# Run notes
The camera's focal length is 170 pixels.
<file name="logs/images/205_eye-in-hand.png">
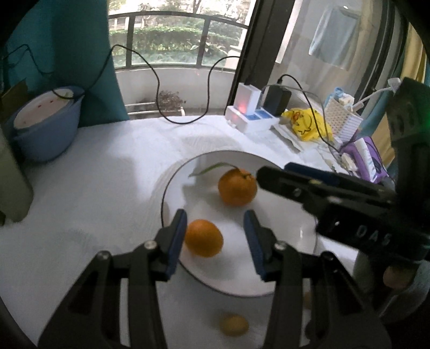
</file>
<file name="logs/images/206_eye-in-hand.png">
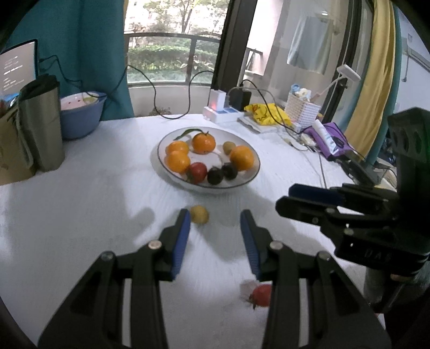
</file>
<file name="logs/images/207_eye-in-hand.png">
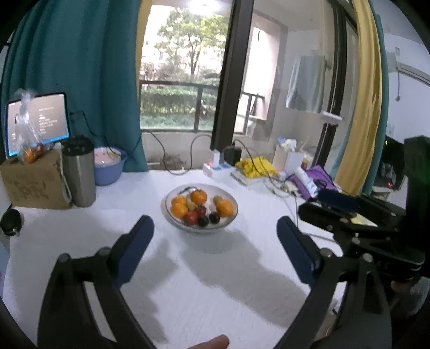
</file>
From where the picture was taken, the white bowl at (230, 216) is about 38.0 centimeters away.
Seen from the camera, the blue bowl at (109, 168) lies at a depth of 38.7 centimeters.
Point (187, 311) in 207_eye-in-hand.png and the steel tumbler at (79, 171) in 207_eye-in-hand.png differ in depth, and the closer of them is point (187, 311) in 207_eye-in-hand.png.
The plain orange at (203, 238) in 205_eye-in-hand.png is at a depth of 12.7 centimeters.
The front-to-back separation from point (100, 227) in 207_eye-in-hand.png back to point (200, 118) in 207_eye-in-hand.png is 40.2 centimeters.
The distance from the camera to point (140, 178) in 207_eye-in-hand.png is 50.3 centimeters.
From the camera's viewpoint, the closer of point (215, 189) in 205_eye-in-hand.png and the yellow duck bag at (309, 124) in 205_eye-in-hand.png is point (215, 189) in 205_eye-in-hand.png.
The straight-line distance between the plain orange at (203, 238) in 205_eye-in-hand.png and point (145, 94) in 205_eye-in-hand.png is 172.7 centimeters.
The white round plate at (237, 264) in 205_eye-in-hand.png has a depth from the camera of 14.4 centimeters.
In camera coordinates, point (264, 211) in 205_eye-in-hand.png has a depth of 19.2 centimeters.
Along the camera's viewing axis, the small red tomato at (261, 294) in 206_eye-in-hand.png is 12.6 centimeters out.
